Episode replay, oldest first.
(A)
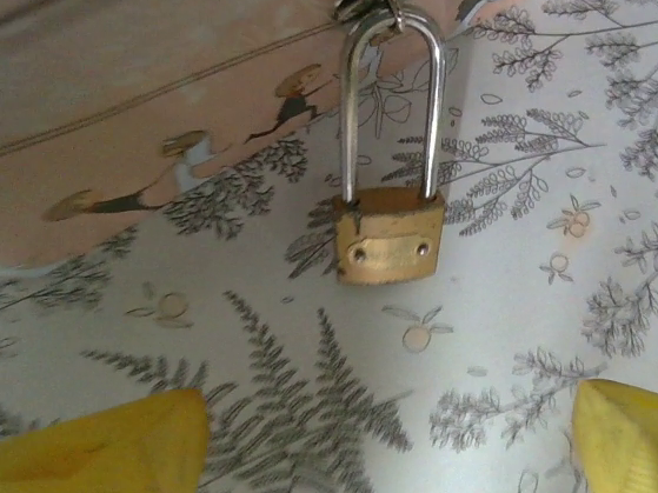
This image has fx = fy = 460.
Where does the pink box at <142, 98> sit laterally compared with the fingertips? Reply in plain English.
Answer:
The TCP must translate sideways to align with the pink box at <142, 98>, by 4.4 centimeters to the left.
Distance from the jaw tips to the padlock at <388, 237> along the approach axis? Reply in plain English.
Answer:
The gripper's remaining advance to be level with the padlock at <388, 237> is 4.1 centimeters.
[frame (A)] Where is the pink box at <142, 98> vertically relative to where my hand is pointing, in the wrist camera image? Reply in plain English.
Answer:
To line the gripper up with the pink box at <142, 98> in its own frame, it must move 5.9 centimeters up.
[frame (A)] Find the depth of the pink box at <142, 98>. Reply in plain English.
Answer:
From the lens, the pink box at <142, 98> is about 8.1 centimeters away.
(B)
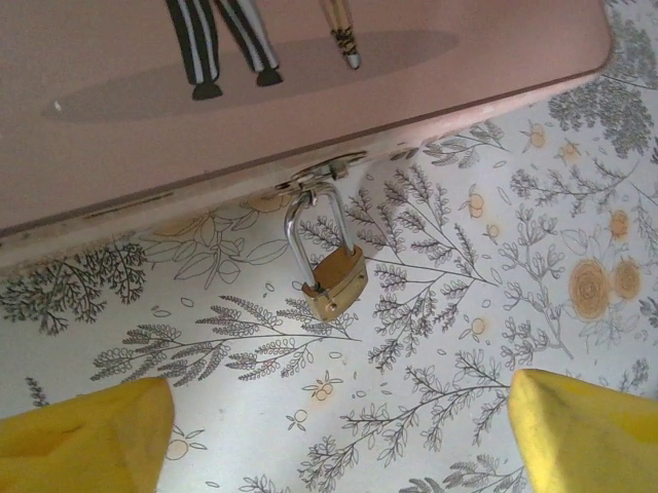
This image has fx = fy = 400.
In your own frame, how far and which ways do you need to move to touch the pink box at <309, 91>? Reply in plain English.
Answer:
Reaching the pink box at <309, 91> means the fingers travel 0.7 centimeters to the left, 6.3 centimeters up and 3.3 centimeters forward.
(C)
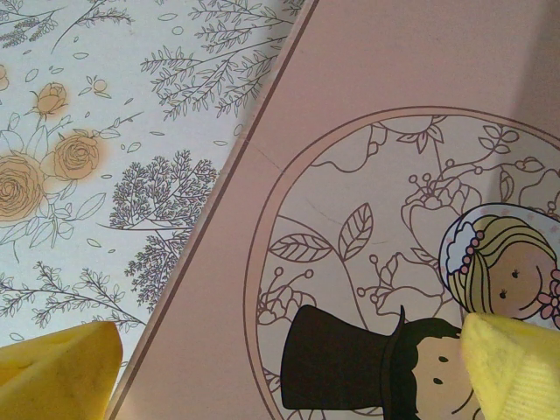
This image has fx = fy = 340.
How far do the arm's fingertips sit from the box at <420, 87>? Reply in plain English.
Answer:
Measured at the fingertips, my distance to the box at <420, 87> is 8.3 centimeters.
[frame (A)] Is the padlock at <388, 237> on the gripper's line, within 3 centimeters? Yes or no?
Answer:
yes
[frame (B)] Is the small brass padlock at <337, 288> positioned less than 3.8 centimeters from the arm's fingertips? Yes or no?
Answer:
no
